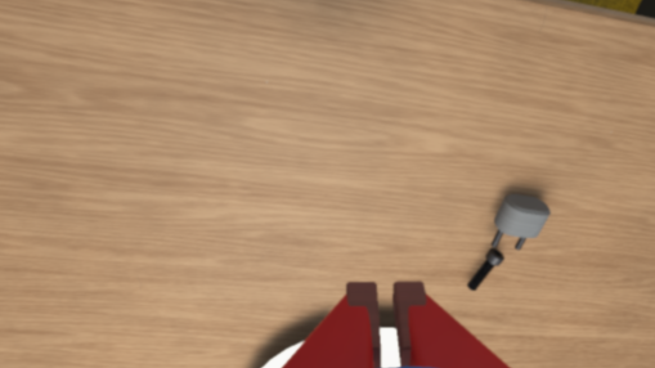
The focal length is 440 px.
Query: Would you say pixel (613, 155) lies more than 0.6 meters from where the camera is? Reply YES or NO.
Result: NO.
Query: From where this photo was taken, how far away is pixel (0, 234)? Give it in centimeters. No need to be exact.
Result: 30 centimeters.
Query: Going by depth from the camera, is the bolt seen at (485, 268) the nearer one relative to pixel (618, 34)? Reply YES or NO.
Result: NO.
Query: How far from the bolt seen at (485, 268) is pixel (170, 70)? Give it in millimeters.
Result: 252 millimeters.
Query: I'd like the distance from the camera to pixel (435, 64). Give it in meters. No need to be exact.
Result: 0.25 meters.
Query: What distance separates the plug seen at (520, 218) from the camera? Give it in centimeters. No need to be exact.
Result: 29 centimeters.
